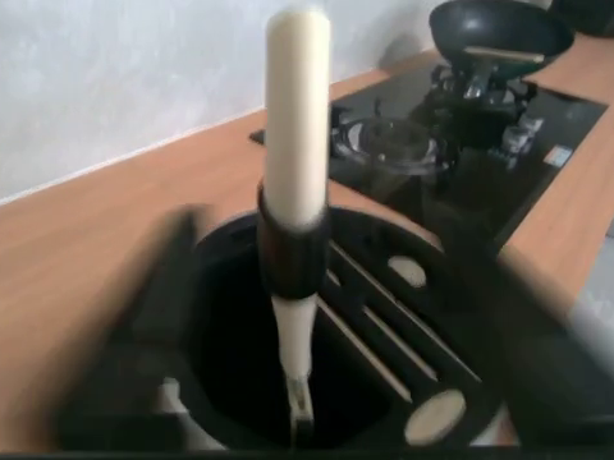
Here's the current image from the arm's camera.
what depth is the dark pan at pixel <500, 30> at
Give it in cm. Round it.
Approximately 87 centimetres.
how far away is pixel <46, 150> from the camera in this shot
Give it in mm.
Approximately 554 millimetres.
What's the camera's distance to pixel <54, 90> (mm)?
Approximately 527 millimetres.
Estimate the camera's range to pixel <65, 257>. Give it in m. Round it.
Approximately 0.45 metres.
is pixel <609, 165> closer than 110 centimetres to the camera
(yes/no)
Yes.
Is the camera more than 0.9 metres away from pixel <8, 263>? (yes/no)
No.
